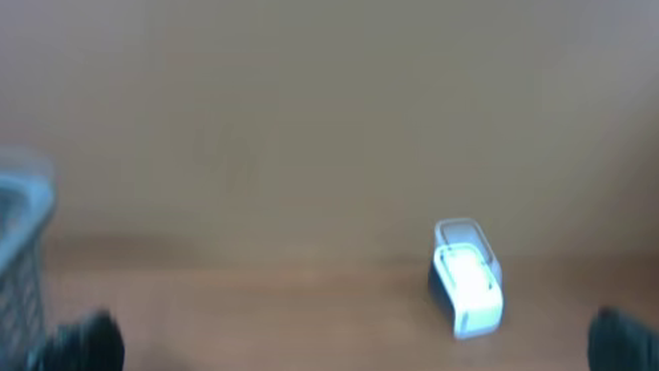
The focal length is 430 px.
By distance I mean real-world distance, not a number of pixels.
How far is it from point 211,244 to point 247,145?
19.6 cm

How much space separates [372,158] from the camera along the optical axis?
0.692m

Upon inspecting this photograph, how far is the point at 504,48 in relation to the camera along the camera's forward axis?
613mm

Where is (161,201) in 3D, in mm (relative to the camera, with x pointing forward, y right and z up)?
(699, -262, -25)

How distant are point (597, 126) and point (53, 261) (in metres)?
0.910

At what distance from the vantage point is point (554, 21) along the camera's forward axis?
600 mm

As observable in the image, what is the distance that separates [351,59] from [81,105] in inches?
14.69

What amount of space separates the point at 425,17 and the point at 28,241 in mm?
514

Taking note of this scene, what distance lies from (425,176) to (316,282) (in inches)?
9.85

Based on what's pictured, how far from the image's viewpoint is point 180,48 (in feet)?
1.903

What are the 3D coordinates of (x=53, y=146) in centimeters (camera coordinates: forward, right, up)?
(63.8, -38.7, 5.5)

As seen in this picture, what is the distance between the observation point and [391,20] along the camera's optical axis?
581mm

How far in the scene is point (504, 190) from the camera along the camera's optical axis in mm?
744

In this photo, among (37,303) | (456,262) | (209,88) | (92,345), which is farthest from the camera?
(456,262)

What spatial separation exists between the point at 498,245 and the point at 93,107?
2.320 ft

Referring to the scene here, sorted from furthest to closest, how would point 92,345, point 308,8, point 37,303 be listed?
1. point 308,8
2. point 37,303
3. point 92,345

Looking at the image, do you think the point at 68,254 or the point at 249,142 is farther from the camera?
the point at 68,254

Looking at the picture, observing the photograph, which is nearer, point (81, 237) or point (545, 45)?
point (545, 45)

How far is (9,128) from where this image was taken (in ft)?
2.027

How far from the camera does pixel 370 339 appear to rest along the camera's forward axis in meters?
0.599

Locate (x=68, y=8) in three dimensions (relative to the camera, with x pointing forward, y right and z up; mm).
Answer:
(544, -315, 214)

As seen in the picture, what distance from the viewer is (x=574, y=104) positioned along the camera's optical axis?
671mm

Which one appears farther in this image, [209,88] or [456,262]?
[456,262]
